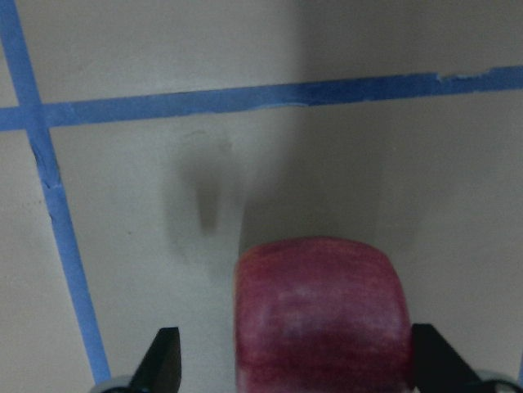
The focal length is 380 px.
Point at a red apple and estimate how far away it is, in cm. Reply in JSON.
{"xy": [322, 325], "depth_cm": 12.8}
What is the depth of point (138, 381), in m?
0.111
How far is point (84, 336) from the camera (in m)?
0.201
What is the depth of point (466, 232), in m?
0.186
